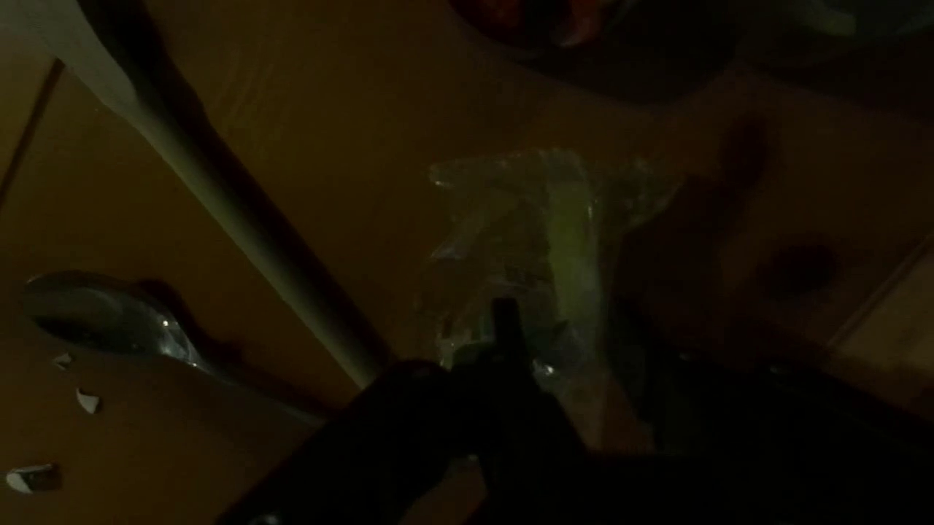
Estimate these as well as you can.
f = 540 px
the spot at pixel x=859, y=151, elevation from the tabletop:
0 millimetres
